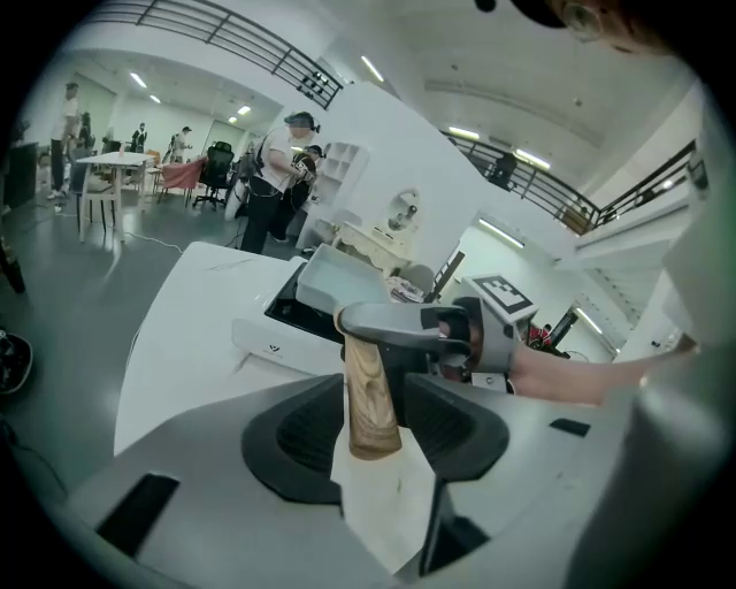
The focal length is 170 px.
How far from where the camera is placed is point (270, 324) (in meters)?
0.207

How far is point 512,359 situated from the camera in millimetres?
115

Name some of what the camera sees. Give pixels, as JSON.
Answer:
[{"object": "table", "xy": [207, 334]}]

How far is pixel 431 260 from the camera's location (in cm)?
211.8

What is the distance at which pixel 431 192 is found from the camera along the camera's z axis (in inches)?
77.24

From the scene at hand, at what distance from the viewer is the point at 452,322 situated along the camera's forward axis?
0.146 meters

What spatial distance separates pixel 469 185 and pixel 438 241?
0.790 metres

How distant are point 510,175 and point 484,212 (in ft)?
3.307

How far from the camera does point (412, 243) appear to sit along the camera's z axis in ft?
7.186

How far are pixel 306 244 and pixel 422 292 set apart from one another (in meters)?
1.851

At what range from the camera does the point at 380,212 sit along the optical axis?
233.4 centimetres

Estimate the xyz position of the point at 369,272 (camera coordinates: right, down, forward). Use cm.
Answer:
(-0.4, -4.9, 40.2)

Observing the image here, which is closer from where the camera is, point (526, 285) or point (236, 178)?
point (236, 178)

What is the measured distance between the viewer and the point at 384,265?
197.3 centimetres

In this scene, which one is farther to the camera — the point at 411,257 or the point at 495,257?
the point at 495,257

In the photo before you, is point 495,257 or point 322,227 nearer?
point 322,227

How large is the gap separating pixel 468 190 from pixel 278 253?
8.358 ft

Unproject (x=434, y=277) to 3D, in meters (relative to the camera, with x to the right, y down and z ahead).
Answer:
(0.777, -0.187, 2.082)
